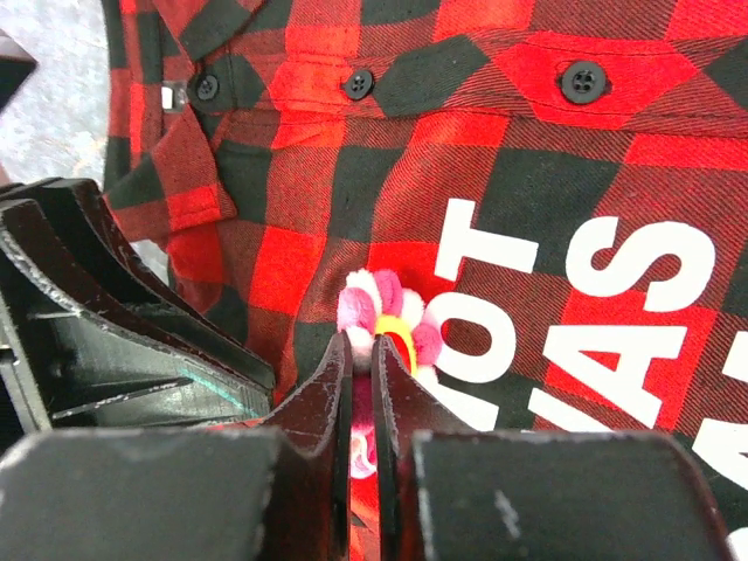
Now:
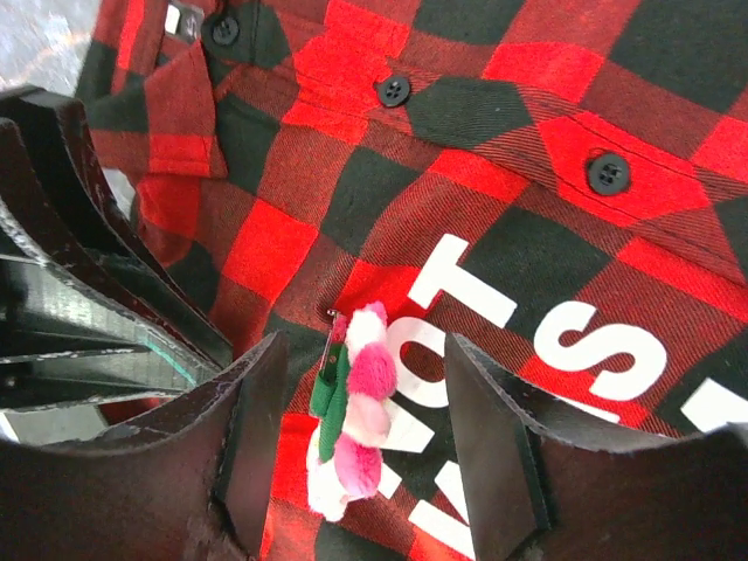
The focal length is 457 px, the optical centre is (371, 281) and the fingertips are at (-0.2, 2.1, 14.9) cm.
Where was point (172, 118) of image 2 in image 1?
[180, 178]
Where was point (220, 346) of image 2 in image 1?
[258, 367]
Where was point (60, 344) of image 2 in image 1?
[112, 390]
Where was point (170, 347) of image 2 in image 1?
[208, 373]
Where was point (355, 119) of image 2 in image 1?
[333, 123]
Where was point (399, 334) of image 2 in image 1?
[436, 314]
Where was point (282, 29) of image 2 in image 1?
[253, 70]
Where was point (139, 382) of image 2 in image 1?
[191, 415]
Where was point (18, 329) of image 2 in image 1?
[76, 385]
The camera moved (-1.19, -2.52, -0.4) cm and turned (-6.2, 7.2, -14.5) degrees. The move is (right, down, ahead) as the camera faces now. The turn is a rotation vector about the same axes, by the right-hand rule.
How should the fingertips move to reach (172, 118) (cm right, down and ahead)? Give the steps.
In image 1: (180, 178)
Lens distortion: small
Without the rotation = (180, 178) rotated by (6.2, -7.2, 14.5) degrees = (143, 59)
Parallax in y = 59 − 118 = -59 px
Pixels from centre = 59 − 281 = -222 px
Depth = (focal length × move down − pixels from centre × move ahead) / parallax = (457 × (-2.52) − (-222) × (-0.4)) / (-59) = (-1151.64 − 88.8) / (-59) = -1240.44 / (-59) = 21.0 cm
Right of the camera ≈ -9.3 cm
Down from the camera ≈ -7.6 cm
From the fingertips = (right, down, depth) − fingertips = (-9.3, -7.6, 21.0) − (-0.2, 2.1, 14.9) = (-9.1, -9.7, 6.1) cm
Is that point where the fingertips would close? no
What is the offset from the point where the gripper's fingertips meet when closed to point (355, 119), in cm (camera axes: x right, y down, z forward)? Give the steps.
In image 1: (333, 123)
Lens distortion: small
Without the rotation = (333, 123) rotated by (6.2, -7.2, 14.5) degrees = (322, 51)
Parallax in y = 51 − 119 = -68 px
Pixels from centre = 51 − 281 = -230 px
Depth = (focal length × move down − pixels from centre × move ahead) / parallax = (457 × (-2.52) − (-230) × (-0.4)) / (-68) = (-1151.64 − 92) / (-68) = -1243.64 / (-68) = 18.3 cm
Right of the camera = (x − centre x) × depth / focal length = (355 − 371) × 18.3 / 457 = -0.6 cm
Down from the camera = (y − centre y) × depth / focal length = (119 − 281) × 18.3 / 457 = -6.5 cm
From the fingertips = (right, down, depth) − fingertips = (-0.6, -6.5, 18.3) − (-0.2, 2.1, 14.9) = (-0.4, -8.6, 3.4) cm
Is that point where the fingertips would close? no
